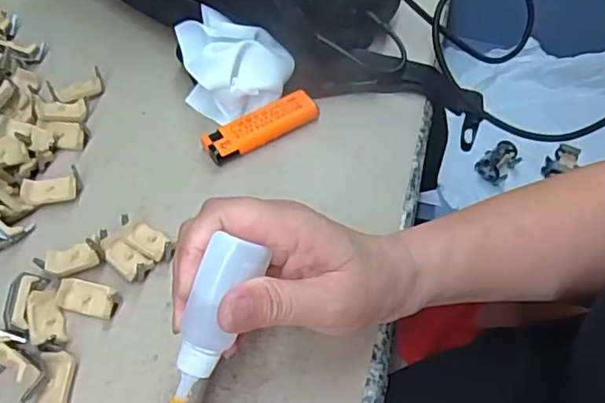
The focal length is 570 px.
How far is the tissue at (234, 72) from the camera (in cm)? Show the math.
Edge pixels: (218, 12), (218, 124)
Physical span ≈ 8.0 cm
Span in the image = 124 − 12 = 112 px
Depth = focal length × physical span / span in the image = 570 × 8.0 / 112 = 40.7 cm
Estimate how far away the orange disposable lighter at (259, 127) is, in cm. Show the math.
Edge pixels: (206, 153), (315, 101)
Physical span ≈ 8.2 cm
Span in the image = √((315 − 206)² + (153 − 101)²) = 121 px
Depth = focal length × physical span / span in the image = 570 × 8.2 / 121 = 38.6 cm
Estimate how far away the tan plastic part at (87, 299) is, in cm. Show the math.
Edge pixels: (56, 290), (117, 307)
Physical span ≈ 3.6 cm
Span in the image = √((117 − 56)² + (307 − 290)²) = 63 px
Depth = focal length × physical span / span in the image = 570 × 3.6 / 63 = 32.6 cm
